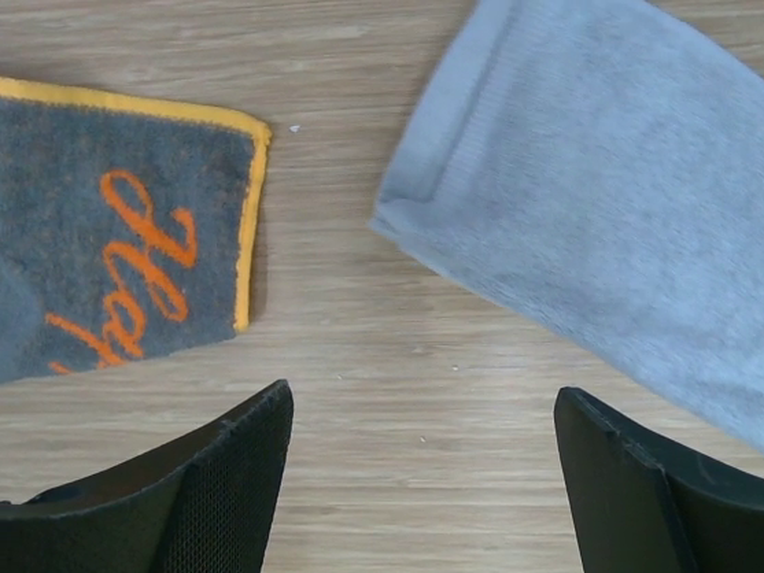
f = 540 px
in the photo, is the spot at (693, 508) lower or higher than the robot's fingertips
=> lower
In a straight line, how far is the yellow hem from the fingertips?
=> 23.4 cm
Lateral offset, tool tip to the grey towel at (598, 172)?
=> 7.1 cm right
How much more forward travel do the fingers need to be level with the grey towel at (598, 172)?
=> 11.3 cm
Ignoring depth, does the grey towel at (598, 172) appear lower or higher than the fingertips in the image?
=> higher
